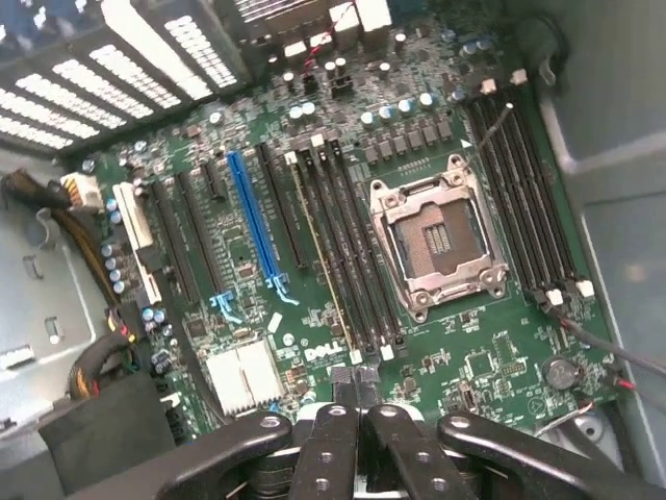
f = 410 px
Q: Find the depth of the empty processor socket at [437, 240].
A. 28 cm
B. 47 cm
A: A
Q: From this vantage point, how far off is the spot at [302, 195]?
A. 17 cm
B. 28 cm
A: B
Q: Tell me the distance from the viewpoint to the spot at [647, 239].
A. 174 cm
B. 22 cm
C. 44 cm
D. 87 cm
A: B
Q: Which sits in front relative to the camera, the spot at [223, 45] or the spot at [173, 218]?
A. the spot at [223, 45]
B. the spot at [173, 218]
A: A
